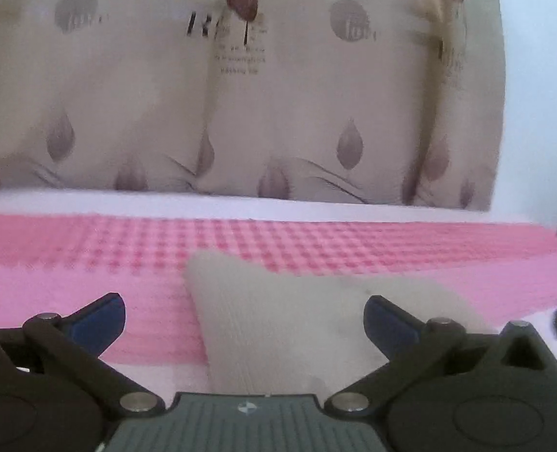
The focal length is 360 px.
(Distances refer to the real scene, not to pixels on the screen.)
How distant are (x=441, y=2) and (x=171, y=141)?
0.567m

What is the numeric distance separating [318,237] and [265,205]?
127 mm

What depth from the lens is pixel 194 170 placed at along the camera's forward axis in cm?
59.0

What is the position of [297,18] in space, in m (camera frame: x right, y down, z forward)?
(0.037, -0.342, 0.525)

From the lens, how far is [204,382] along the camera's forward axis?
0.243m

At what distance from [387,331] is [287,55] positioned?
1.764 ft

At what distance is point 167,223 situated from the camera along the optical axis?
53.5cm

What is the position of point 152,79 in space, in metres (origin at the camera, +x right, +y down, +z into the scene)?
(-0.202, -0.239, 0.524)

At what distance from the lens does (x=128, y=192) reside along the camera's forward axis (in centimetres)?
58.9

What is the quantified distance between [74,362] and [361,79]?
632 millimetres

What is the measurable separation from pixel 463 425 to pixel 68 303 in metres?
0.349

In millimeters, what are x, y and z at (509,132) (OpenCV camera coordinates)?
(549, -209, 698)

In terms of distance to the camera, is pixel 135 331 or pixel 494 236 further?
pixel 494 236

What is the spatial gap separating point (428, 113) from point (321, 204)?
281 millimetres

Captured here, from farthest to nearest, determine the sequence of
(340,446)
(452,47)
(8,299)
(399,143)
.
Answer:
(399,143), (452,47), (8,299), (340,446)

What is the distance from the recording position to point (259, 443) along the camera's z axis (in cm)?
5.2

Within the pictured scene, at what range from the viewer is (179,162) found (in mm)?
585

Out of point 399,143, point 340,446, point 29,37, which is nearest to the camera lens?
point 340,446

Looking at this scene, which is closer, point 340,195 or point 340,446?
point 340,446

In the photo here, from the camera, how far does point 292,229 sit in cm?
58.5

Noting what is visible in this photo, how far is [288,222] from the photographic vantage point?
0.611 metres

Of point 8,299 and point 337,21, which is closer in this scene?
point 8,299

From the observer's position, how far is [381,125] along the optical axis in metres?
0.634
